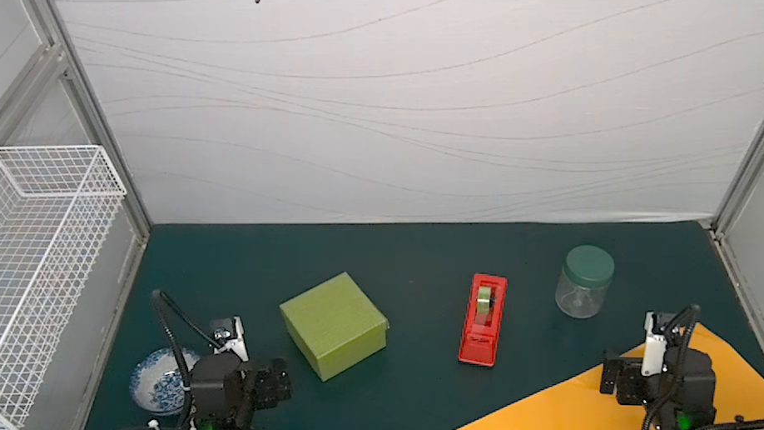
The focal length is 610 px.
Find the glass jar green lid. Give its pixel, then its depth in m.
(584, 275), 1.035 m
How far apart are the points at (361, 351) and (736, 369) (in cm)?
63.0
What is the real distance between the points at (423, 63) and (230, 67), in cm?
32.0
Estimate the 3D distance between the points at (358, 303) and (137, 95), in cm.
51.4
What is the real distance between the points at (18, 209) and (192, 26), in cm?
38.3
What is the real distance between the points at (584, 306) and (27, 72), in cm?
97.3
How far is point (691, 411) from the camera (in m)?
0.756
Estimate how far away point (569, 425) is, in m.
0.994
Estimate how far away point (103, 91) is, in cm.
102.2
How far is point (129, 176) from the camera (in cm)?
116.8
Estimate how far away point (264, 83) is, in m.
1.032
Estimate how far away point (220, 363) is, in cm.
76.3
